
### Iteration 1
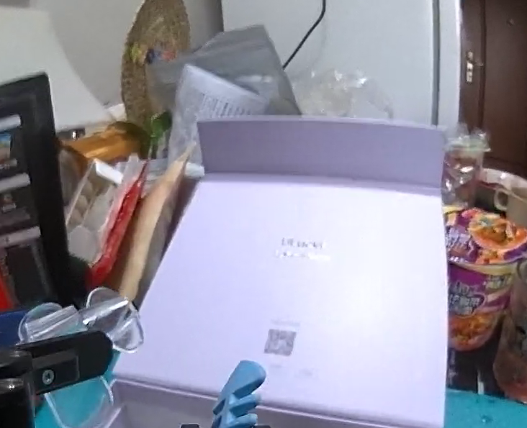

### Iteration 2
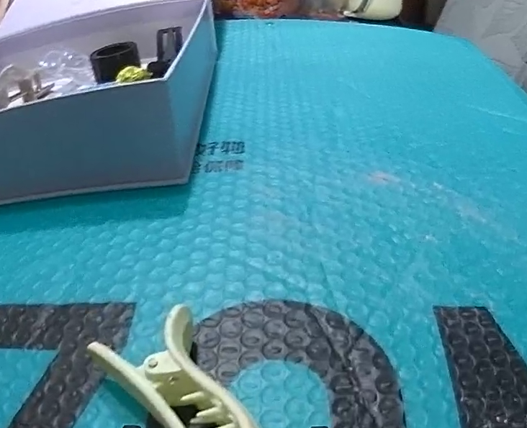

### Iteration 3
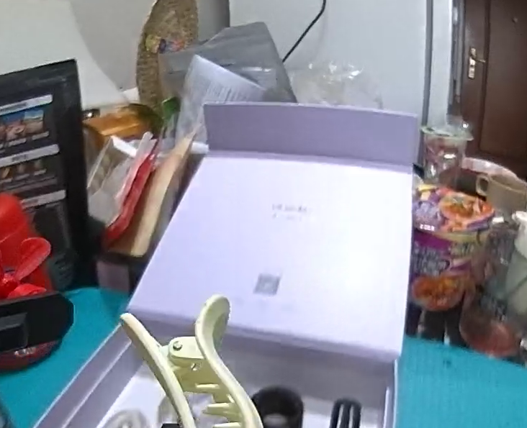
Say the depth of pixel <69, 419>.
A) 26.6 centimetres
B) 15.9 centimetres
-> A) 26.6 centimetres
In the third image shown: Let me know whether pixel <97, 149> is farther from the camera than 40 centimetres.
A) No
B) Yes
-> B) Yes
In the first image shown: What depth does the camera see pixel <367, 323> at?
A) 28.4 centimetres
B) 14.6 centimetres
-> A) 28.4 centimetres
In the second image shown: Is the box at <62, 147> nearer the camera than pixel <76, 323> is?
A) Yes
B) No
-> B) No
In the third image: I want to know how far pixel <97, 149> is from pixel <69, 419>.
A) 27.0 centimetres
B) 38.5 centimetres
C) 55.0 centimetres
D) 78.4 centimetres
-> B) 38.5 centimetres
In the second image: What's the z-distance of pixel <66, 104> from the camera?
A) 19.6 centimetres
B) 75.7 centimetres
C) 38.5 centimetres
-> A) 19.6 centimetres
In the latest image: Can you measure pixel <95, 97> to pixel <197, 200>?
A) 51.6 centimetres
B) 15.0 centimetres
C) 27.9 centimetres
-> C) 27.9 centimetres
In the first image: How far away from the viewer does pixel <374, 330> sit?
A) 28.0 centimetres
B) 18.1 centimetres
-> A) 28.0 centimetres
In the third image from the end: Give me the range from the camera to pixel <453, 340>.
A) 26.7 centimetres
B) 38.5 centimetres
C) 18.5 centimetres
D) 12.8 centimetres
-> B) 38.5 centimetres
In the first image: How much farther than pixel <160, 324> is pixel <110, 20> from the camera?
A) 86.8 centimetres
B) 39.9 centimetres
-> B) 39.9 centimetres
